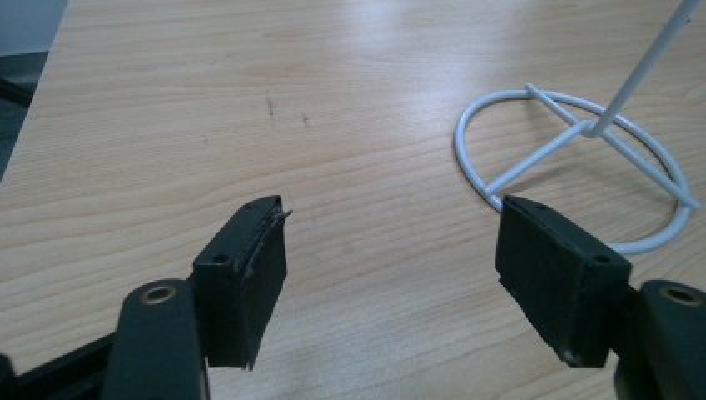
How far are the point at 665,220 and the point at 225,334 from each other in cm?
23.5

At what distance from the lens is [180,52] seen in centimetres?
28.4

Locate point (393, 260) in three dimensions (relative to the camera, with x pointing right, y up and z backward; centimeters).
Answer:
(2.0, -2.9, -17.6)

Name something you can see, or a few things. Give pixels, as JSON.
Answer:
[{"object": "base ring", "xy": [581, 179]}]

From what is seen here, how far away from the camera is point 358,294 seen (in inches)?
6.47

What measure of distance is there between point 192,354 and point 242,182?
6.24 inches

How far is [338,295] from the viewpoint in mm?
163

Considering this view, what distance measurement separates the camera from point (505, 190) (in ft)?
0.678

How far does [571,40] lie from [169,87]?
0.343 meters

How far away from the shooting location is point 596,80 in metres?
0.286

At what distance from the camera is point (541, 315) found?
8.1 centimetres

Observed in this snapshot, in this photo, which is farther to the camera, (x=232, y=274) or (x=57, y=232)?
(x=57, y=232)

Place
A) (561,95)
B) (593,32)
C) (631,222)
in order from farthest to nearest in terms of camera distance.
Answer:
1. (593,32)
2. (561,95)
3. (631,222)

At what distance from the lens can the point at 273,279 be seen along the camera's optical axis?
0.299 ft

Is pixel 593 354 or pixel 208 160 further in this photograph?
pixel 208 160

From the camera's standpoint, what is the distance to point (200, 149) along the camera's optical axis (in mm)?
218

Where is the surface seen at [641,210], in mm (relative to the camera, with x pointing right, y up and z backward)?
(163, -6, -202)

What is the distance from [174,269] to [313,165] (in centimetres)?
9.2
